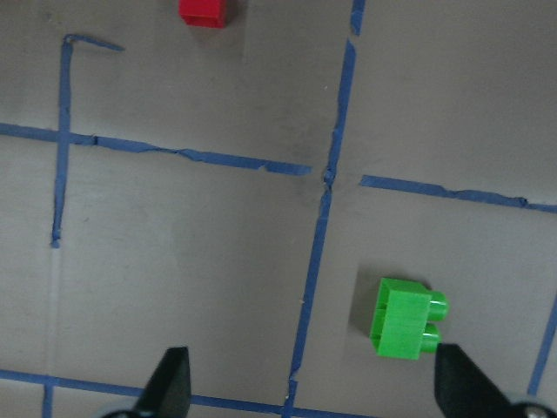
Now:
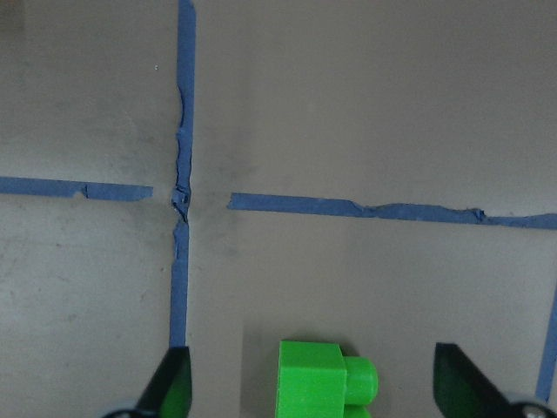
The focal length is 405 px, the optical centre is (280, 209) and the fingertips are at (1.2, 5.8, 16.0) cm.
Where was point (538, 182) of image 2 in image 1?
out of view
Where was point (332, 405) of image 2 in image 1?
[420, 317]
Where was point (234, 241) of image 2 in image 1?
[360, 207]
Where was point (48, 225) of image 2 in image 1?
[239, 188]
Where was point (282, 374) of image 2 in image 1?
[390, 296]
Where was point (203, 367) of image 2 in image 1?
[327, 291]
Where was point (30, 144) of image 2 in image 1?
[236, 133]
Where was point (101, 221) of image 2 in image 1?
[274, 187]
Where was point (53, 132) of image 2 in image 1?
[252, 126]
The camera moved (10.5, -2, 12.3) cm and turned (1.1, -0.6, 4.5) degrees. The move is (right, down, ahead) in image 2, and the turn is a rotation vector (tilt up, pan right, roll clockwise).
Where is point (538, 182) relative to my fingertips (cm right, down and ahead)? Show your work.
Same point in image 1: out of view, so can't triangulate
Depth ≈ 24.1 cm
Right of the camera = (x − centre x) × depth ÷ focal length = (538 − 280) × 24.1 ÷ 405 = 15.4 cm
Down from the camera = (y − centre y) × depth ÷ focal length = (182 − 209) × 24.1 ÷ 405 = -1.6 cm
Offset = (right, down, depth) − fingertips = (15.4, -1.6, 24.1) − (1.2, 5.8, 16.0) = (14.2, -7.4, 8.1) cm
Would the fingertips close on that exact spot? no
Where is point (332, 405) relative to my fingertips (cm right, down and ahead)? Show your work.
Same point in image 1: (420, 317)
Lens distortion: small
Corrected for the turn = (420, 317) rotated by (-1.1, 0.6, -4.5) degrees = (434, 314)
Disparity in x = 434 − 332 = 102 px
Pixels from centre = 434 − 280 = 154 px
Depth = (focal length × move right − pixels from centre × move ahead) ÷ disparity = (405 × 10.5 − 154 × 12.3) ÷ 102 = (4252.5 − 1894.2) ÷ 102 = 2358.3 ÷ 102 = 23.1 cm
Right of the camera = (x − centre x) × depth ÷ focal length = (332 − 280) × 23.1 ÷ 405 = 3.0 cm
Down from the camera = (y − centre y) × depth ÷ focal length = (405 − 209) × 23.1 ÷ 405 = 11.2 cm
Offset = (right, down, depth) − fingertips = (3.0, 11.2, 23.1) − (1.2, 5.8, 16.0) = (1.8, 5.4, 7.1) cm
Would the fingertips close on that exact spot? no
